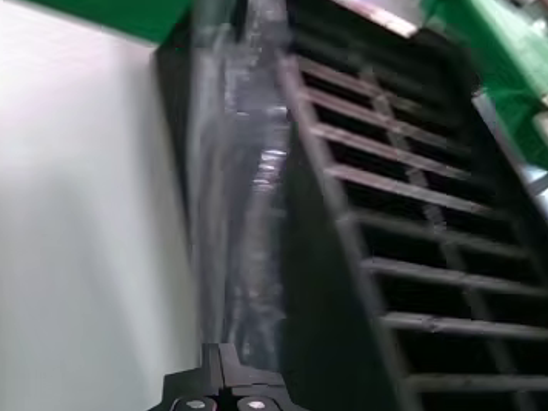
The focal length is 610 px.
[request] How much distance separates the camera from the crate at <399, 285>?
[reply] 18.0 inches
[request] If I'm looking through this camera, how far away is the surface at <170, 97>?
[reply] 21.8 inches
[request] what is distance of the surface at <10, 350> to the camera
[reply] 13.9 inches
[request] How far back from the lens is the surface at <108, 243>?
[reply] 17.4 inches
